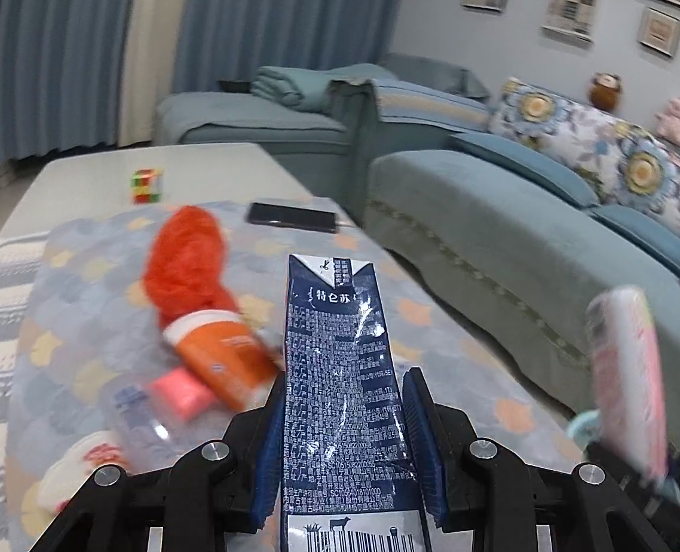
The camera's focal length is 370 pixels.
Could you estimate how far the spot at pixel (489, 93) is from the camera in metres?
1.783 m
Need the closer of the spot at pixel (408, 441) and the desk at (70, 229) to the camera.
The spot at pixel (408, 441)
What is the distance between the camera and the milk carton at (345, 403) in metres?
0.108 m
